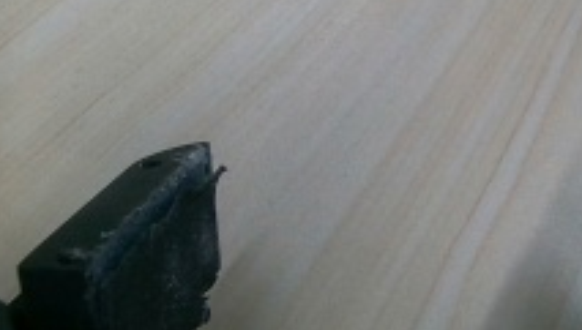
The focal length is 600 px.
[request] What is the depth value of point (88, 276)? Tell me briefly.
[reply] The depth of point (88, 276) is 6 cm.
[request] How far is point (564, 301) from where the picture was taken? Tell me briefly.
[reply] In camera coordinates, point (564, 301) has a depth of 11 cm.
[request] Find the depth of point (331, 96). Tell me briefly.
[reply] Measured from the camera, point (331, 96) is 13 cm away.
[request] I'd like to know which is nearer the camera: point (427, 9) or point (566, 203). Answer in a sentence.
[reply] Between point (427, 9) and point (566, 203), the one closer to the camera is point (566, 203).
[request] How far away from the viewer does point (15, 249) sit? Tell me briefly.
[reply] The depth of point (15, 249) is 12 cm.
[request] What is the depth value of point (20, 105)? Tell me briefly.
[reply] The depth at point (20, 105) is 13 cm.
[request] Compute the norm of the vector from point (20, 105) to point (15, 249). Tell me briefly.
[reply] Between point (20, 105) and point (15, 249), the distance is 3 cm.
